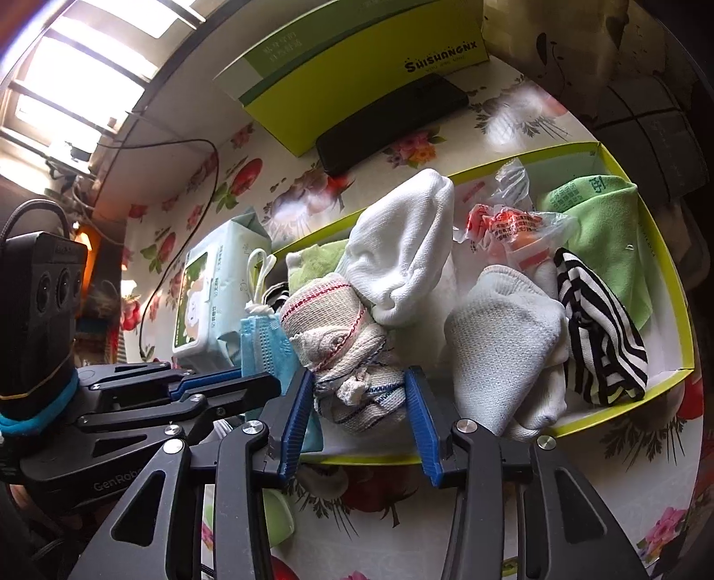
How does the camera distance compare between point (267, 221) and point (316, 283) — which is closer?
point (316, 283)

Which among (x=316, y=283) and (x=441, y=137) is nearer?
(x=316, y=283)

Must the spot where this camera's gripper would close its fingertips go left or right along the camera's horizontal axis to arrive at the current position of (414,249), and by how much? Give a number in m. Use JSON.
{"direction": "right", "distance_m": 0.022}

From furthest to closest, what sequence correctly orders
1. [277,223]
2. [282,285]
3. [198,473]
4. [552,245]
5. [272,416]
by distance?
1. [277,223]
2. [282,285]
3. [552,245]
4. [272,416]
5. [198,473]

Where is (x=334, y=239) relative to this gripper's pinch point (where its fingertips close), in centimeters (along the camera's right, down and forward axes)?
(-1.7, -8.2, 6.4)

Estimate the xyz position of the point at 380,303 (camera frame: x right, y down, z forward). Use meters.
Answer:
(0.010, 0.000, 0.115)

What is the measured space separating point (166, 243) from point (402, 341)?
54.6 cm

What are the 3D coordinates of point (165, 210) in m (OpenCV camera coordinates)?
(-0.435, -0.211, 0.491)

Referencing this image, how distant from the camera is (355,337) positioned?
0.395 feet

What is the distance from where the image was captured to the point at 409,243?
10.6 centimetres

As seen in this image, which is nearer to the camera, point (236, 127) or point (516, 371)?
point (516, 371)

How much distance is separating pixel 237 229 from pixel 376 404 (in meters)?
0.19

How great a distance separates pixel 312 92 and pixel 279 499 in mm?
388

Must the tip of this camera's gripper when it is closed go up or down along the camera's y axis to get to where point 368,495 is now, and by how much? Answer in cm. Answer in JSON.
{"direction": "down", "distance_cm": 9.9}

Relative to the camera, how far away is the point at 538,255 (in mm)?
117

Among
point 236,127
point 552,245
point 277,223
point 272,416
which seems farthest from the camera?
point 236,127

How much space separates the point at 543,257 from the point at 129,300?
2.148 feet

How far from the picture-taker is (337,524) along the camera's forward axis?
0.16 m

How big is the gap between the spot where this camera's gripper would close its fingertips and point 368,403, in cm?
1.6

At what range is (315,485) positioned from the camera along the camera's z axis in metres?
0.18

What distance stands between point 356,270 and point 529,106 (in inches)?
9.10

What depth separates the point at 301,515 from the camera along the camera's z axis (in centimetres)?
17.8

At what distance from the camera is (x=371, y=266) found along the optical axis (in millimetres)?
121

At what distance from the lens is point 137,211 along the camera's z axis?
46.1 centimetres

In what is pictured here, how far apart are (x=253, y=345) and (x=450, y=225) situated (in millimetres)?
120

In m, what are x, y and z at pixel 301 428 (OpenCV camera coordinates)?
(-0.020, 0.046, 0.092)

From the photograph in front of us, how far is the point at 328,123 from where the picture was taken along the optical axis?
0.859 ft
